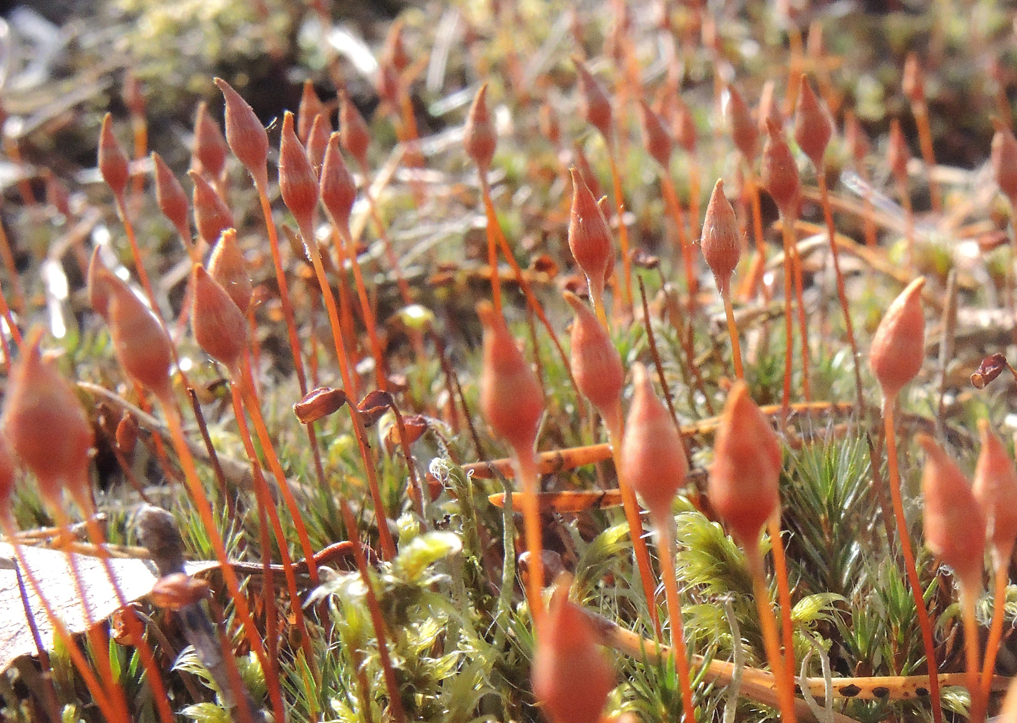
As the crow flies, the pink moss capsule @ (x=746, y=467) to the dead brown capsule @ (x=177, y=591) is 2.6 centimetres.
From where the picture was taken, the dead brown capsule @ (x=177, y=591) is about 5.9 centimetres away.
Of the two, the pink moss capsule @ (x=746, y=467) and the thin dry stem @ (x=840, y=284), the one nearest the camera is the pink moss capsule.
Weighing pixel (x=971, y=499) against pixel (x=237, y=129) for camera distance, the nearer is pixel (x=971, y=499).
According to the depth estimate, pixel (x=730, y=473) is 5.3 centimetres from the camera.
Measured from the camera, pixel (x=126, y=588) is 7.1 centimetres away.
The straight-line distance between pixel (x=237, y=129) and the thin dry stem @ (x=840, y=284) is 4.1 centimetres.
